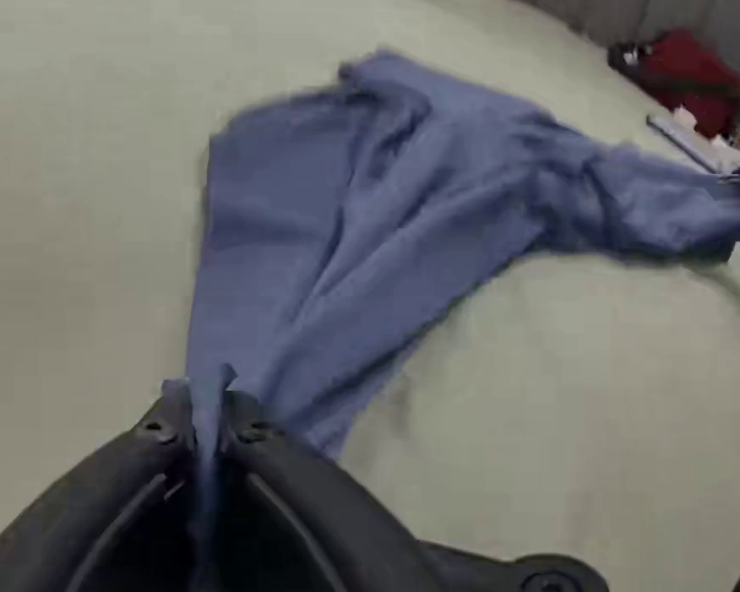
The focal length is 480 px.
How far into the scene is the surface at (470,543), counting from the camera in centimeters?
19.4 centimeters.

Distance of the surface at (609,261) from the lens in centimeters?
37.2 centimeters.

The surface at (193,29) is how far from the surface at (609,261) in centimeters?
51.3 centimeters.

